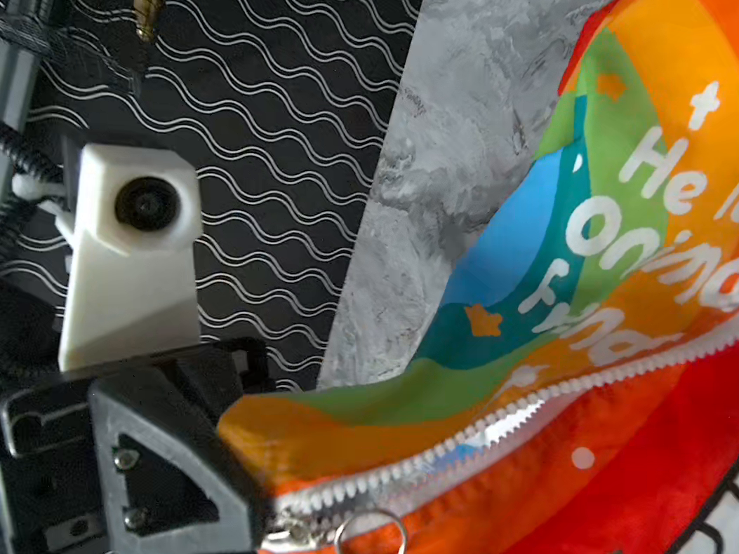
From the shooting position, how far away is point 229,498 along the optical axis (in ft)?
0.456

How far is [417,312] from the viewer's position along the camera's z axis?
48.5cm

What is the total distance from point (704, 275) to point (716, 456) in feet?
0.211

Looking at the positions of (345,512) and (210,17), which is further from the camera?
(210,17)

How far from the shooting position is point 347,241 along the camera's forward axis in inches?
29.08

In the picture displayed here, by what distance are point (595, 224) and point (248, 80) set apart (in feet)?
1.862

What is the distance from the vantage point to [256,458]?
0.145 m

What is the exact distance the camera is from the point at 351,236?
0.741 meters

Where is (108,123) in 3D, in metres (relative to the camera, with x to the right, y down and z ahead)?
(-0.292, -0.162, 0.612)

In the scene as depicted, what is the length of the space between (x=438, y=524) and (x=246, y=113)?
24.48 inches

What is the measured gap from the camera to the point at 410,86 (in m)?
0.634

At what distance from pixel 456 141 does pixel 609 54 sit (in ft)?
0.921

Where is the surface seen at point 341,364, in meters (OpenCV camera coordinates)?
(-0.034, 0.109, 0.621)

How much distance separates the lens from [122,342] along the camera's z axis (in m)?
0.200

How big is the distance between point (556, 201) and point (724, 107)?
77 millimetres

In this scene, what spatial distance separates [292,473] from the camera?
0.454ft

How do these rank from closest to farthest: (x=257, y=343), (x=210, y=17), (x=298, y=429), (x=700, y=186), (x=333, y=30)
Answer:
(x=298, y=429)
(x=700, y=186)
(x=257, y=343)
(x=210, y=17)
(x=333, y=30)

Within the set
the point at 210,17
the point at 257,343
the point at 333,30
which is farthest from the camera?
the point at 333,30

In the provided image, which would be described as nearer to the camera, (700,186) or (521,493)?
(521,493)

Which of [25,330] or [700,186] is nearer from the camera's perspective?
[700,186]

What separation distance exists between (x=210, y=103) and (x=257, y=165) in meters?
0.085

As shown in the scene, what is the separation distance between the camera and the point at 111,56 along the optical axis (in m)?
0.605

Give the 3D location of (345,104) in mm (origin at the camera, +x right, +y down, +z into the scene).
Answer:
(-28, -229, 716)
